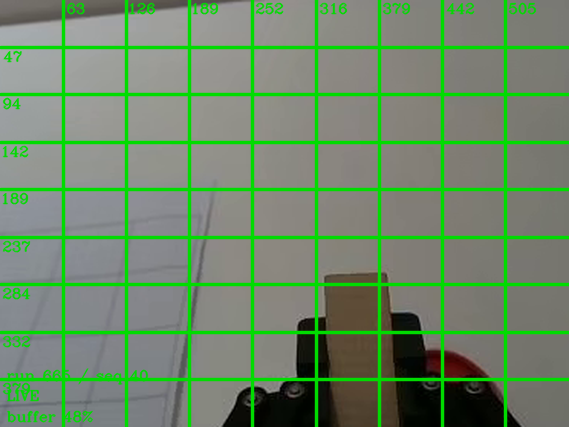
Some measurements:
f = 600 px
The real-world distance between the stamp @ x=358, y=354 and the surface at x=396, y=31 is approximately 0.278 m.
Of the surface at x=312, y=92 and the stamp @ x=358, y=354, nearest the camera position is the stamp @ x=358, y=354.
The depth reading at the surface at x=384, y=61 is 0.373 m.
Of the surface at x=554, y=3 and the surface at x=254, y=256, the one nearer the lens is the surface at x=254, y=256.
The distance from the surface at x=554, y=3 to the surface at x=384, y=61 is 0.120 m.
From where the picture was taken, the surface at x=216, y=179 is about 0.346 m away.
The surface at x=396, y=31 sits 0.386 m from the camera.
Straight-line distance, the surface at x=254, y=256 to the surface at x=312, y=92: 0.117 m.
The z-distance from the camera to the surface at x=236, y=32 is 0.415 m.
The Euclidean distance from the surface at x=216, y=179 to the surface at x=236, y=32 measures 0.126 m.
